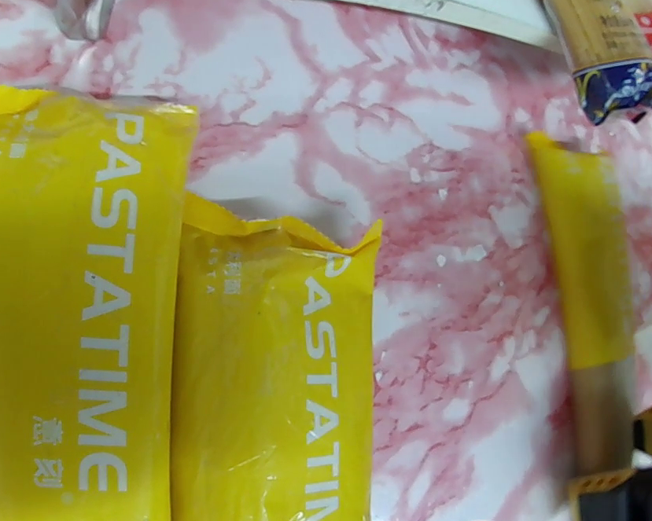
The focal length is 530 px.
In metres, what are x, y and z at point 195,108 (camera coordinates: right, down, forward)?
(-0.051, -0.061, 0.202)

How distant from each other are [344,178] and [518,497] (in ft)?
0.651

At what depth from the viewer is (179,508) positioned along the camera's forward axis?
0.161 metres

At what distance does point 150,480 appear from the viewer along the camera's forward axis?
0.152 meters

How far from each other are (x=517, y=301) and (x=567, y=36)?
157 millimetres

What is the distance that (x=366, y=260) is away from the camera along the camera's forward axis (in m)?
0.211

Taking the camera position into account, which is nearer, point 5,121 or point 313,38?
point 5,121

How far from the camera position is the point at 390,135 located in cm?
26.8

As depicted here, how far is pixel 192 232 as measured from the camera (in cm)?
18.8

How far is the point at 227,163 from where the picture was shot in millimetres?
219

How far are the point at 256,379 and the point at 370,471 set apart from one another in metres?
0.070

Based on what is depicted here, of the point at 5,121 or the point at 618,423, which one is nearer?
the point at 5,121

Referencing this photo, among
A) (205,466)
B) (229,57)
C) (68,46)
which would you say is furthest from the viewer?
(229,57)

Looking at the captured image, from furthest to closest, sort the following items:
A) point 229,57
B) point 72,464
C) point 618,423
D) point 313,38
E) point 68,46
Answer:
point 618,423, point 313,38, point 229,57, point 68,46, point 72,464

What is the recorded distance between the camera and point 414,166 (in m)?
0.272

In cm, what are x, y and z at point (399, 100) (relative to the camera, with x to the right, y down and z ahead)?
(4.1, -8.7, 27.8)

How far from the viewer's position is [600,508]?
23.0 centimetres

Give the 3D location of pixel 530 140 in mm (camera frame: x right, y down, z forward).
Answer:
(137, -81, 329)

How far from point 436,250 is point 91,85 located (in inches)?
7.13

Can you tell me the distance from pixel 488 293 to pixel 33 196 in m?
0.226

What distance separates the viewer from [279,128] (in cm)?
23.6

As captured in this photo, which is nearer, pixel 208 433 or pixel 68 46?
pixel 208 433

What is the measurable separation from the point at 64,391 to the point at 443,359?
0.176 meters
